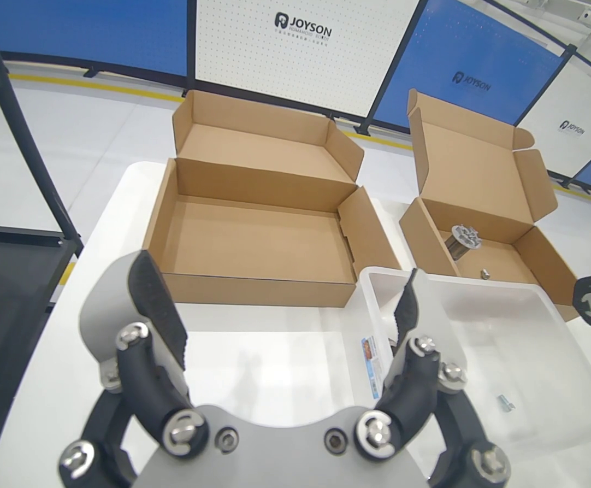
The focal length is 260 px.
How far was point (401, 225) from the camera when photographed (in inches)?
21.27

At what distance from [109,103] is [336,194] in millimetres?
1917

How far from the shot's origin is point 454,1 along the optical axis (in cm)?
173.2

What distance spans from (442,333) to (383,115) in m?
2.55

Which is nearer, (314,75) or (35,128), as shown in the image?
(35,128)

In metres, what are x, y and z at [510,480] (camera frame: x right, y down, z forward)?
(0.259, 0.279, 0.282)

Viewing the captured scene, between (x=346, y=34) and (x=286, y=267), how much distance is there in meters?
1.99

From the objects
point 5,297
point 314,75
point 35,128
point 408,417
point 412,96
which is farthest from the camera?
point 314,75

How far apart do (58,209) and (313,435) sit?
0.61 metres

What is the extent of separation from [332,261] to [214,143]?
30.9 cm

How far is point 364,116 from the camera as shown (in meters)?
2.23

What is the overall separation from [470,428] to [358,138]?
2.46 meters

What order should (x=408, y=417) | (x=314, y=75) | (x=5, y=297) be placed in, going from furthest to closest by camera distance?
(x=314, y=75) > (x=5, y=297) > (x=408, y=417)

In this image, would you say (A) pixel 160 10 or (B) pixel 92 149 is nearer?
(B) pixel 92 149

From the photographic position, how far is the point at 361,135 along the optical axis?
92.64 inches

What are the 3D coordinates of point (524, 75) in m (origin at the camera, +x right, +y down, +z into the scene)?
(1.902, -1.403, 2.186)

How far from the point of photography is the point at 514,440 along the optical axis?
0.32m

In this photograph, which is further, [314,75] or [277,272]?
[314,75]

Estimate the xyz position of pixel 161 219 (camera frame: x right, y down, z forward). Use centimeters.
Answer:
(-16.9, -3.1, 31.9)

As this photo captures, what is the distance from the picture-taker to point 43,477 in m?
0.17

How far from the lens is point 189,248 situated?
0.37 meters

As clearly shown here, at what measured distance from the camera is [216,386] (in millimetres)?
262

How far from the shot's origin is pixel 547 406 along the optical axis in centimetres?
33.8
